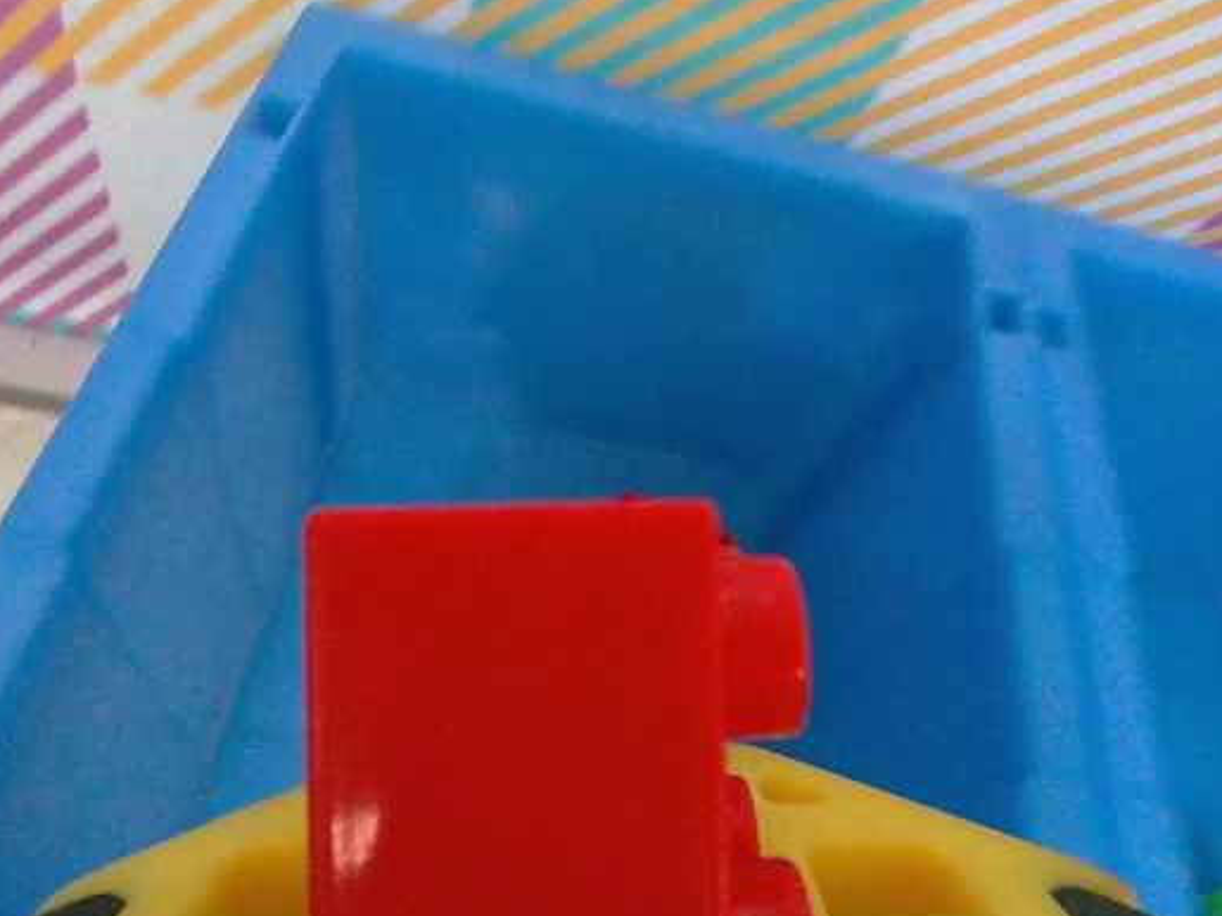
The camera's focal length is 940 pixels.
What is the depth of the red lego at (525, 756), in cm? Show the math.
True size ~ 2.3 cm
Edge pixels: (311, 759), (721, 754)
Size in pixels = sqrt((721 - 311)**2 + (759 - 754)**2) = 410 px
Depth = focal length * true size / size in pixels = 940 * 2.3 / 410 = 5.3 cm
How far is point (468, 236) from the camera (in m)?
0.21
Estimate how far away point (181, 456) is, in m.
0.15
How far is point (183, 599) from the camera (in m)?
0.16
